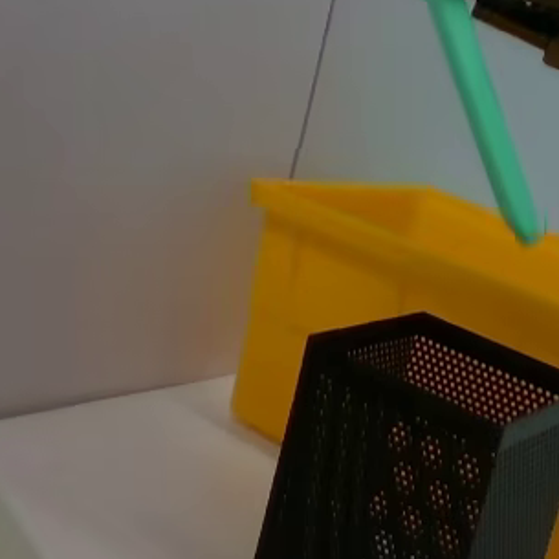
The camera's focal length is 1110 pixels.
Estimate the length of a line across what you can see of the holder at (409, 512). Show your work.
Physical size ≈ 9.5 cm
Opposite edges: (275, 474), (548, 544)
Apparent size = sqrt((548 - 275)^2 + (544 - 474)^2) = 282 px
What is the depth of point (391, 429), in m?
0.328
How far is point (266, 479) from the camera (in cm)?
49.1
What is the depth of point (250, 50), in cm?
53.5
